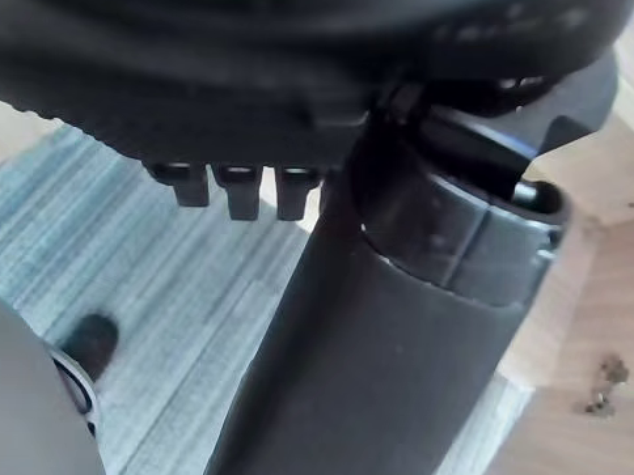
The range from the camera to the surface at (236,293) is 59.6cm.
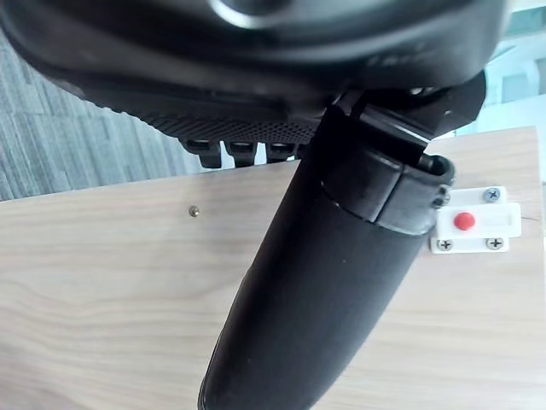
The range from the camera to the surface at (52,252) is 21.9cm.
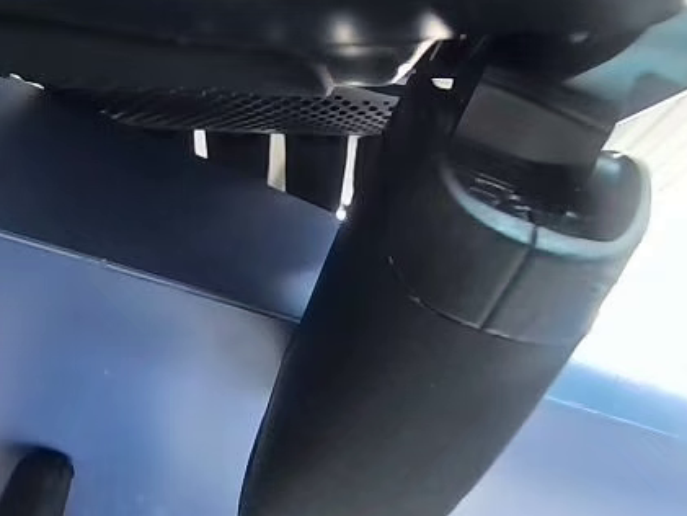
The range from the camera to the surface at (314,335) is 6.2cm.
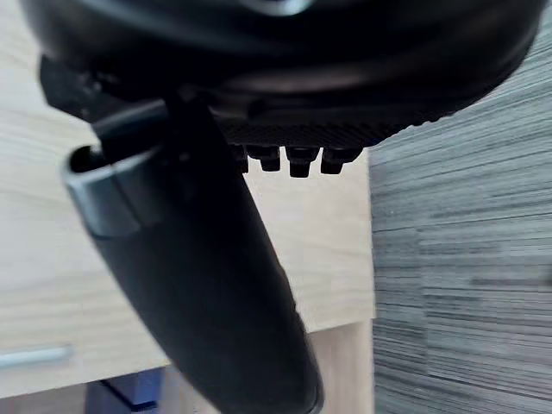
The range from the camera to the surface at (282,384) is 7.0cm.
